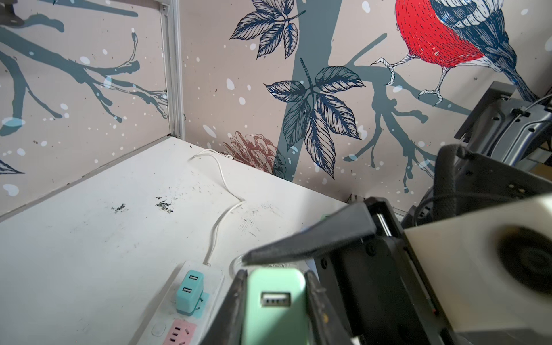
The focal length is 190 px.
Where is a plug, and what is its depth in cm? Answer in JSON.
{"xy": [274, 305], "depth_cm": 7.9}
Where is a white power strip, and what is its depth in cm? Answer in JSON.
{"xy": [209, 276], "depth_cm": 34.8}
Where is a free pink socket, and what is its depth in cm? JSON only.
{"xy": [179, 331], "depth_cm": 28.0}
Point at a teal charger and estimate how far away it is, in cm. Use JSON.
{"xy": [190, 291], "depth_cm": 28.3}
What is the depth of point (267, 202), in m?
0.576
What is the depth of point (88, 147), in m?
0.527
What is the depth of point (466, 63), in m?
0.444
